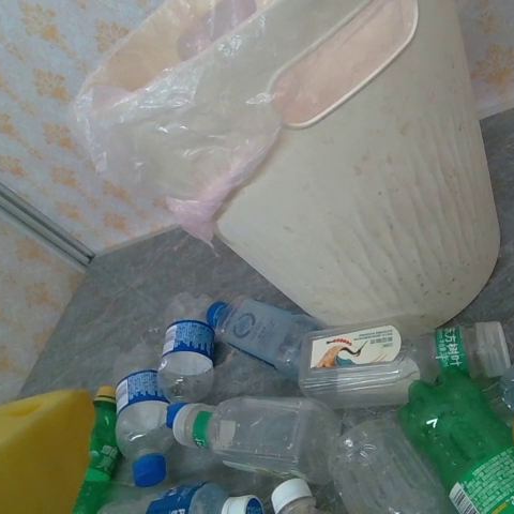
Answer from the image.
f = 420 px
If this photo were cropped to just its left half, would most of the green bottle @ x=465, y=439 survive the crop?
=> no
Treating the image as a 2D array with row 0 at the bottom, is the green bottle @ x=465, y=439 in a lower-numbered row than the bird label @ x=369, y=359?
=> yes
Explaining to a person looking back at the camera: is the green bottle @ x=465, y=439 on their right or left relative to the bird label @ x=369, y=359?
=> left
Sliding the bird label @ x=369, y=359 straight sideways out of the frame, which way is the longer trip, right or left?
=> left
